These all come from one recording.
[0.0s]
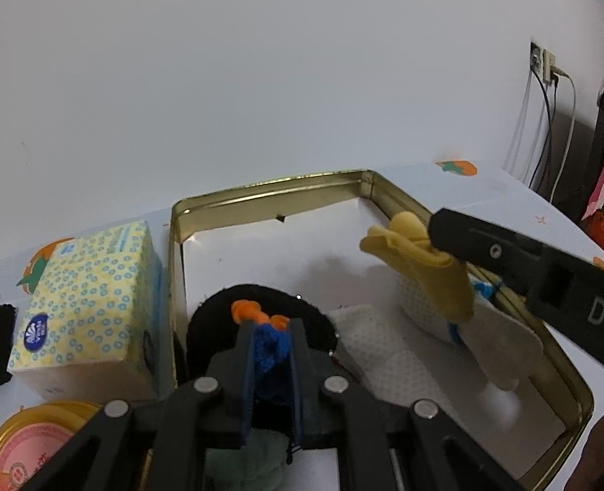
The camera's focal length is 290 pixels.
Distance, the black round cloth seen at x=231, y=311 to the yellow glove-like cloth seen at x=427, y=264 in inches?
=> 3.7 inches
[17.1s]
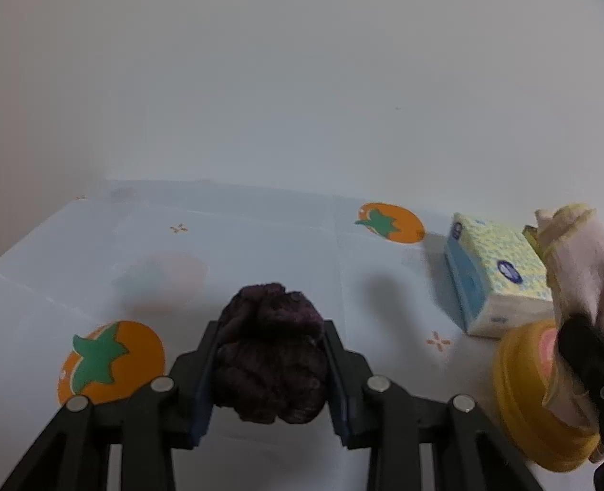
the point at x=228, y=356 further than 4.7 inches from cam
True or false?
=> False
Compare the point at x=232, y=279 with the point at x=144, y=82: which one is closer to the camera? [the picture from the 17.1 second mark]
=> The point at x=232, y=279
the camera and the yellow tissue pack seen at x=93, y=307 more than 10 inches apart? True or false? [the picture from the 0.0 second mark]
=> False
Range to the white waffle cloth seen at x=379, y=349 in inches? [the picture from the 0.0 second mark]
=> 5.7 inches
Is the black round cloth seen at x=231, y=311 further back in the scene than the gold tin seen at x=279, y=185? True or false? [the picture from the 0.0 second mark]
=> False
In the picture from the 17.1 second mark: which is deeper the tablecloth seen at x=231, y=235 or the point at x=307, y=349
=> The tablecloth seen at x=231, y=235
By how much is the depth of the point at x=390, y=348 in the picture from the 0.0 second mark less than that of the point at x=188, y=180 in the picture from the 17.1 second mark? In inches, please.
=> 10.3 inches
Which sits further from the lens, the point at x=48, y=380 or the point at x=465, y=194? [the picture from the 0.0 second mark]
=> The point at x=465, y=194
